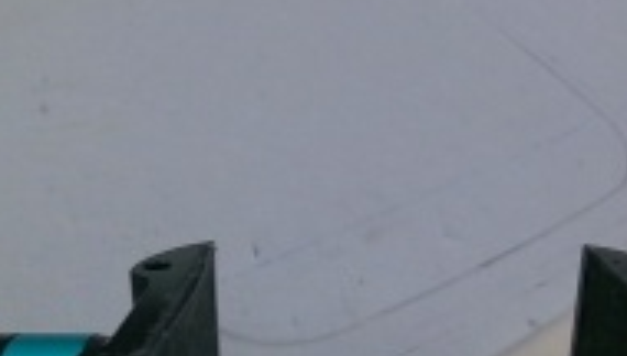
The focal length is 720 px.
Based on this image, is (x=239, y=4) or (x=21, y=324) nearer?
(x=21, y=324)

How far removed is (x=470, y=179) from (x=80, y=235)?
101 mm

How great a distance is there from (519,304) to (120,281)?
0.091 metres

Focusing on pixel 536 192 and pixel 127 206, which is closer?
pixel 127 206

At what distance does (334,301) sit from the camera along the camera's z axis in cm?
15.8

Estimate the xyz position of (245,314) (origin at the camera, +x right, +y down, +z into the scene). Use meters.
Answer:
(-0.015, 0.030, 0.153)

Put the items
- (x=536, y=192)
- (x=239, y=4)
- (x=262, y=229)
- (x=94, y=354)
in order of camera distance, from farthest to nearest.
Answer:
(x=239, y=4) → (x=536, y=192) → (x=262, y=229) → (x=94, y=354)

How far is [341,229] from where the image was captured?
0.175 meters

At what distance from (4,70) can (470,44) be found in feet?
0.466

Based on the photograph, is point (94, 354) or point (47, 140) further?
point (47, 140)

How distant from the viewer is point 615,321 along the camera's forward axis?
0.089 m

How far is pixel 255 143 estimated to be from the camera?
0.193 meters

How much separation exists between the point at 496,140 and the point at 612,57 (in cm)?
7.0

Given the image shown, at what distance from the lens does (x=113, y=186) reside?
0.175 meters

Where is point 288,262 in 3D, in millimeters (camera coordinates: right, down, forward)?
(-6, 20, 165)

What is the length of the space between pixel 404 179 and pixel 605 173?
6.1 centimetres

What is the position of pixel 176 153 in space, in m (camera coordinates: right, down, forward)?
(-0.035, -0.006, 0.187)

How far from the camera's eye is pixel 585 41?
0.254 meters

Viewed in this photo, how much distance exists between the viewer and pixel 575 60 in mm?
244

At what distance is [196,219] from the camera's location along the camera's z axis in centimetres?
17.1

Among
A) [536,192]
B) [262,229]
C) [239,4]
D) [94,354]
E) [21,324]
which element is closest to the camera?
[94,354]

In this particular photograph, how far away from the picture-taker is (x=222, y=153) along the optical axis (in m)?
0.189
